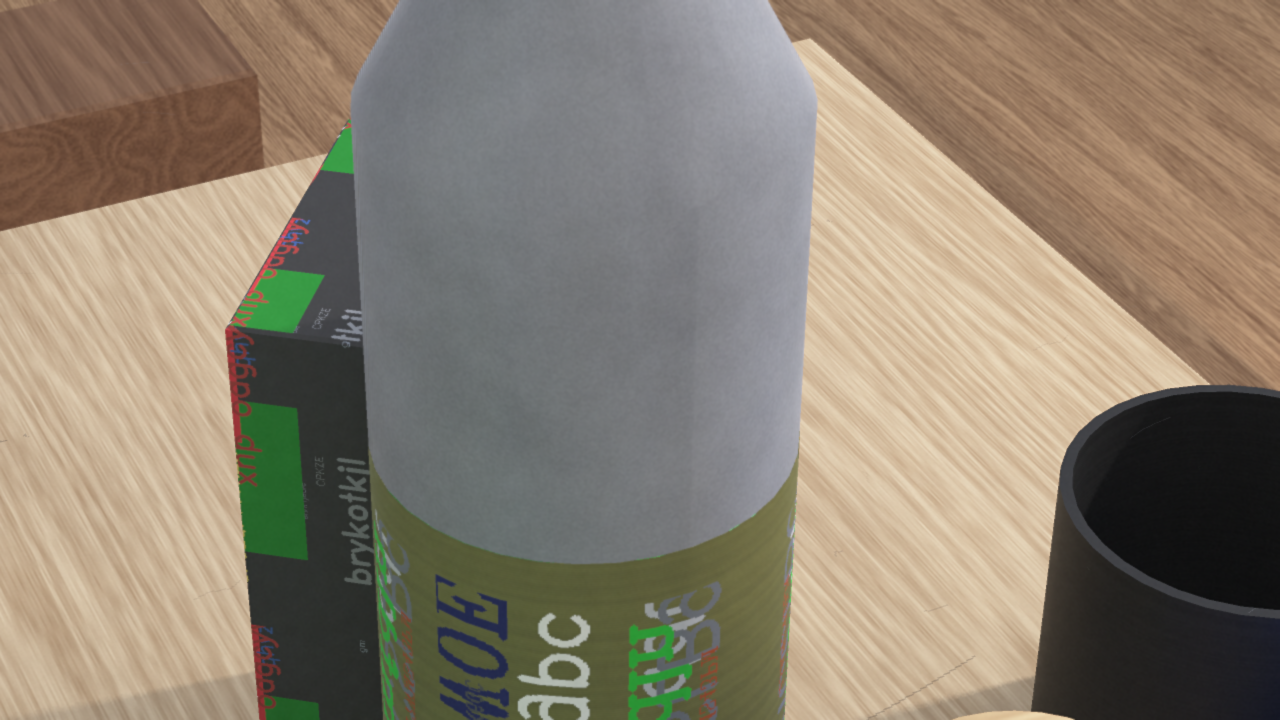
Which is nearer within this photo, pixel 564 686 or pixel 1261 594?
pixel 564 686

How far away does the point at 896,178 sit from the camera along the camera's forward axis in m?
0.96

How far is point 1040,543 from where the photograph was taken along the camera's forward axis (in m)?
0.79

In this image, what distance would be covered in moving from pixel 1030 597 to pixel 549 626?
0.852 ft

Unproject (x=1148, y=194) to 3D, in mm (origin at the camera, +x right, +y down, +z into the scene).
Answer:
(486, -158, 2683)

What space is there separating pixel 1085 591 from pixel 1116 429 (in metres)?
0.06

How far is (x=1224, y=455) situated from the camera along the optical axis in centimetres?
71.6

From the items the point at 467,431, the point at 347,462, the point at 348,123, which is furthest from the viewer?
the point at 348,123

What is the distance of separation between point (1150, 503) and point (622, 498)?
0.24m

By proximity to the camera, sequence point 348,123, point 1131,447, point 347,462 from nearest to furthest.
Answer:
point 347,462 → point 348,123 → point 1131,447

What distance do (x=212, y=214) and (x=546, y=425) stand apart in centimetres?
43.6

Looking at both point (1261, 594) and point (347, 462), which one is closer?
point (347, 462)

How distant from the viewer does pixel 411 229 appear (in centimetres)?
50.9

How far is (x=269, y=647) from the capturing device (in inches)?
25.04

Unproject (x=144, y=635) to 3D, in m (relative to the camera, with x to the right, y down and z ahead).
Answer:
(-0.133, 0.074, 0.756)

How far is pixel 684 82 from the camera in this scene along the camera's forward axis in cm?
49.5

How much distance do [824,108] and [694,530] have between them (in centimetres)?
47.4

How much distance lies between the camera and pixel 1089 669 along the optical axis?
669 millimetres

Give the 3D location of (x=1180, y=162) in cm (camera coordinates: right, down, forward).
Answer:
(52.6, -19.2, 273.3)

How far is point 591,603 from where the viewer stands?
0.54 m

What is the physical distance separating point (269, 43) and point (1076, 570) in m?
2.33

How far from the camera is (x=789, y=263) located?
1.725 feet

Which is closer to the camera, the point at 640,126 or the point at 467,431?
the point at 640,126
